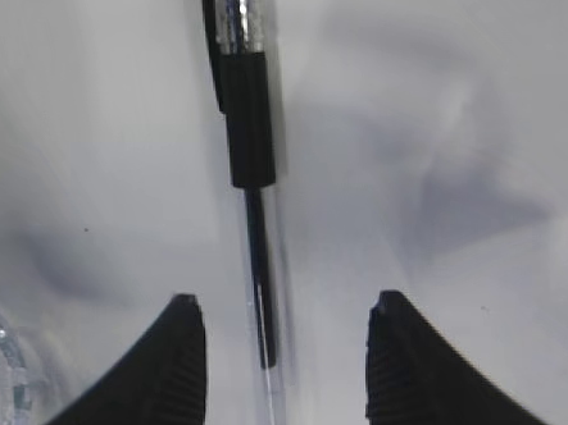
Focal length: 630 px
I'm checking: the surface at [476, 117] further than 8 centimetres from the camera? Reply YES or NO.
YES
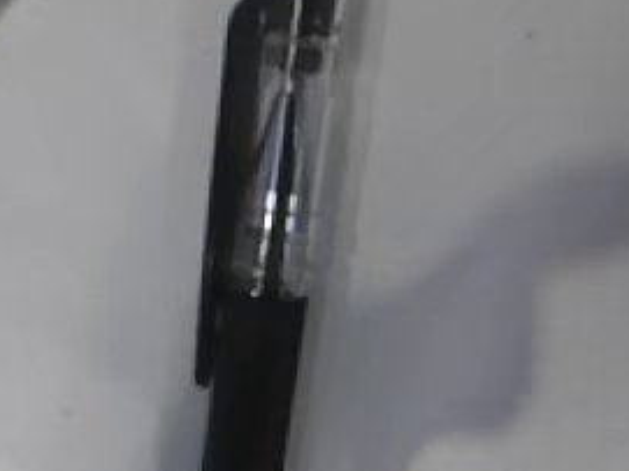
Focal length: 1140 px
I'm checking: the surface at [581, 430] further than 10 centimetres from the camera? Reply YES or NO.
YES
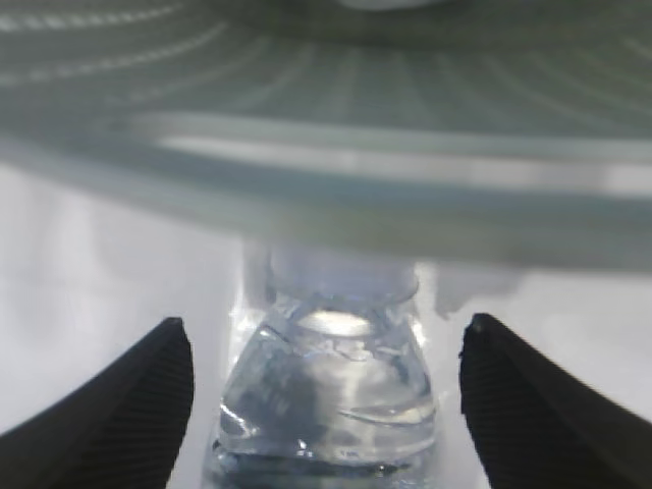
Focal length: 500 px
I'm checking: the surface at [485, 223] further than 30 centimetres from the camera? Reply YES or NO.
NO
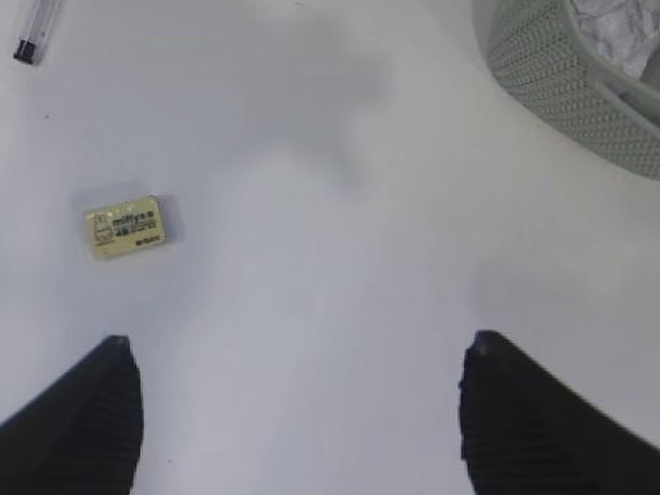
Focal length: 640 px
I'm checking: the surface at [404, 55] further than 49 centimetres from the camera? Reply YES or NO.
NO
